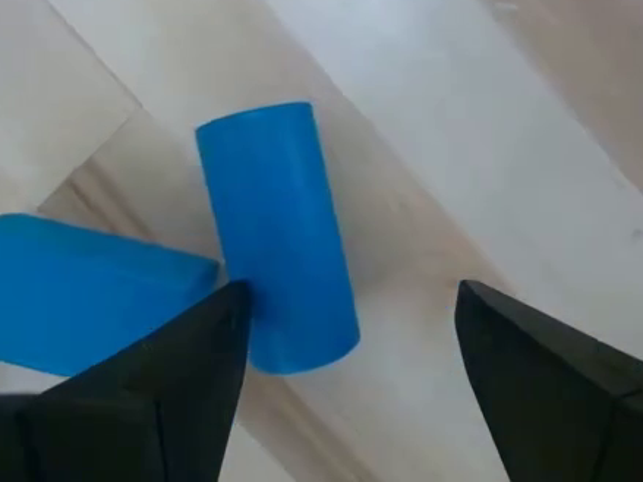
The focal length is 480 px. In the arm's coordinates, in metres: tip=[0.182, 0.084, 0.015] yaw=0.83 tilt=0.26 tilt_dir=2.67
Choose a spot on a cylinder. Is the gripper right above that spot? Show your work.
Cylinder: pixel (276, 232)
Where the gripper would land: (355, 296)
Gap right in the image ≈ -0.019 m
Gap up in the image ≈ 0.016 m
Image right, in the arm's axes = (cos(yaw), sin(yaw)) = (cos(0.83), sin(0.83)) = (0.675, 0.738)
Image up, in the arm's axes = (-sin(yaw), cos(yaw)) = (-0.738, 0.675)
Move = gap right * image right + gap up * image up = -0.019 * (0.675, 0.738) + 0.016 * (-0.738, 0.675) = (-0.025, -0.003) m
Goal = tip + move = (0.182, 0.084) + (-0.025, -0.003) = (0.157, 0.081) m
Distance to move = sqrt((-0.025)^2 + (-0.003)^2) = 0.025 m
Lined up (within 0.02 m)? 0.025 >= 0.02, so no
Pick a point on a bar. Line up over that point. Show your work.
Bar: pixel (54, 299)
Where the gripper would land: (355, 296)
Gap right in the image ≈ -0.071 m
Gap up in the image ≈ 0.000 m
Image right, in the arm's axes = (cos(yaw), sin(yaw)) = (cos(0.83), sin(0.83)) = (0.675, 0.738)
Image up, in the arm's axes = (-sin(yaw), cos(yaw)) = (-0.738, 0.675)
Move = gap right * image right + gap up * image up = -0.071 * (0.675, 0.738) + 0.000 * (-0.738, 0.675) = (-0.048, -0.052) m
Goal = tip + move = (0.182, 0.084) + (-0.048, -0.052) = (0.134, 0.032) m
Distance to move = sqrt((-0.048)^2 + (-0.052)^2) = 0.071 m
Already lined up (within 0.02 m)? 0.071 >= 0.02, so no
